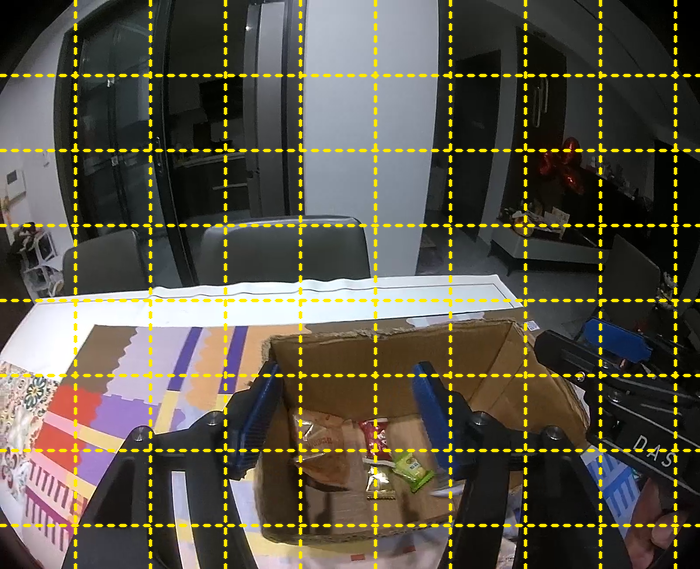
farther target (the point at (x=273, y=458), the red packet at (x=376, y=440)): The red packet at (x=376, y=440)
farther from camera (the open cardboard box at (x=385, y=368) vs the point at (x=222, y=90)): The point at (x=222, y=90)
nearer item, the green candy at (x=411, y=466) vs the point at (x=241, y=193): The green candy at (x=411, y=466)
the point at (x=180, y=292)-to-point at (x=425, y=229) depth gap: 223 centimeters
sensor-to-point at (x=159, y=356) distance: 36 centimeters
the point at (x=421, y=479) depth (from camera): 22 centimeters
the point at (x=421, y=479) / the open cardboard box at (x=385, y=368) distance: 13 centimeters
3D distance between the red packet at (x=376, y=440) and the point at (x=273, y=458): 14 centimeters
